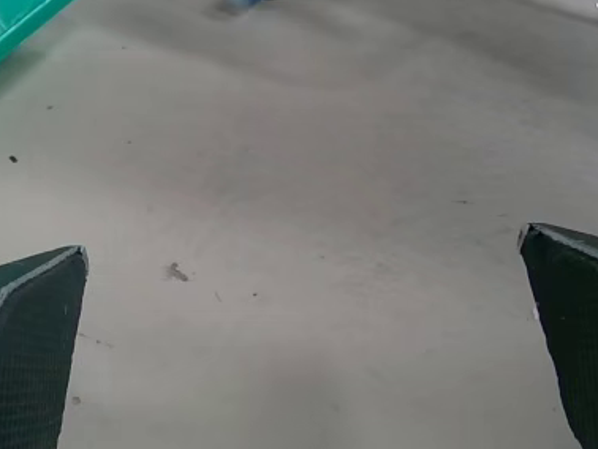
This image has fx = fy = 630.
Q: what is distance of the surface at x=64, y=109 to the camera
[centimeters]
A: Its depth is about 21.5 centimeters.
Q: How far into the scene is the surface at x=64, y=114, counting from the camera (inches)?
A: It's about 8.4 inches away.
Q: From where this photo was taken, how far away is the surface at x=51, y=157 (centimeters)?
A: About 20.1 centimeters from the camera.
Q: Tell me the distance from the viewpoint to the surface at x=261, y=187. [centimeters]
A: Approximately 20.7 centimeters.
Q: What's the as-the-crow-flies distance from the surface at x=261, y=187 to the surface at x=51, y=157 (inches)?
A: Around 2.8 inches.
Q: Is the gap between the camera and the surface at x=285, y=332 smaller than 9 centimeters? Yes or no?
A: No
